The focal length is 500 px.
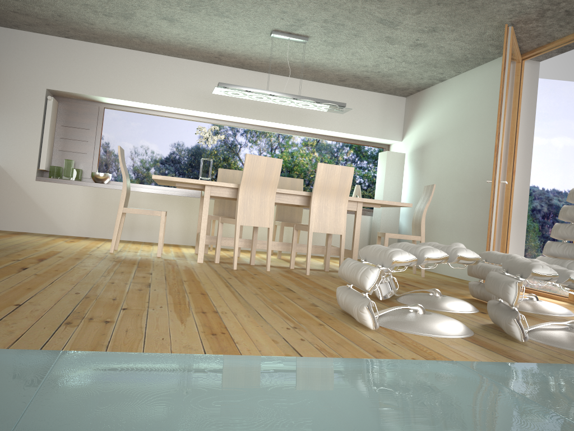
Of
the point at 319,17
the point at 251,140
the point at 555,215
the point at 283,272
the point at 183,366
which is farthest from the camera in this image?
the point at 555,215

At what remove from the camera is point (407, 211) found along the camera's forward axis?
6986 millimetres

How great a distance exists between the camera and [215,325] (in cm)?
215

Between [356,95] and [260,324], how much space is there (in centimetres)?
548

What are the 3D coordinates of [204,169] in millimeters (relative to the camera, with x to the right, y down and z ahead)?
(-830, -317, 5020)

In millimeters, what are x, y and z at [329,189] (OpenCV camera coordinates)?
(387, -102, 4544)

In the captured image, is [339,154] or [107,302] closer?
[107,302]

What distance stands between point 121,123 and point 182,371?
583 centimetres

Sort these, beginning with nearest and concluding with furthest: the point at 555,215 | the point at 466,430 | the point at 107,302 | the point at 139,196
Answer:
the point at 466,430
the point at 107,302
the point at 139,196
the point at 555,215

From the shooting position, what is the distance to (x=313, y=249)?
530 centimetres

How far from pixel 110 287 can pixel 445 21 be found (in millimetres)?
3730

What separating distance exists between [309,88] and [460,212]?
8.92 feet

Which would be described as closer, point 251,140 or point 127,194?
point 127,194

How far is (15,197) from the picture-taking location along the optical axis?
6049 mm

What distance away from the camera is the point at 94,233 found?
627cm

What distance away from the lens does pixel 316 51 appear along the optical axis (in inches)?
228

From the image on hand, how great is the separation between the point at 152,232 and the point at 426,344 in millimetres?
4879

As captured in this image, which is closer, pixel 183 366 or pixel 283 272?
pixel 183 366

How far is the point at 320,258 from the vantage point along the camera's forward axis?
653 centimetres

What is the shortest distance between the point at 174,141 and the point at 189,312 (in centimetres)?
492

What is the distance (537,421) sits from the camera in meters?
1.38

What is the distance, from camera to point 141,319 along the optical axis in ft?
7.00

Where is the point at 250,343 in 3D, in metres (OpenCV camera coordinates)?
(-0.14, 0.55, 1.92)
